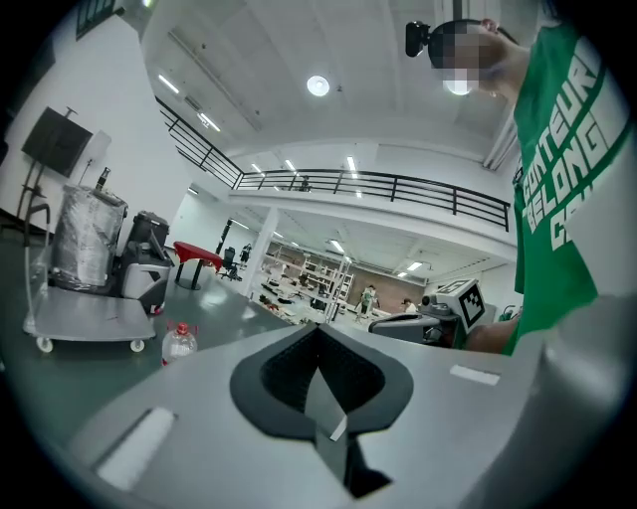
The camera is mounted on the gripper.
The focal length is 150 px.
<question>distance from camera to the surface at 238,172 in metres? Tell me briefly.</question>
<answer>From the lens, the surface at 238,172 is about 5.03 meters away.</answer>
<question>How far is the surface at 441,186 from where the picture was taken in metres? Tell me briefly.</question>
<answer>The camera is separated from the surface at 441,186 by 2.53 meters.</answer>
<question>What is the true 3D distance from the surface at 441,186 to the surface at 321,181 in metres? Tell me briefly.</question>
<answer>As the crow flies, the surface at 441,186 to the surface at 321,181 is 2.86 meters.</answer>
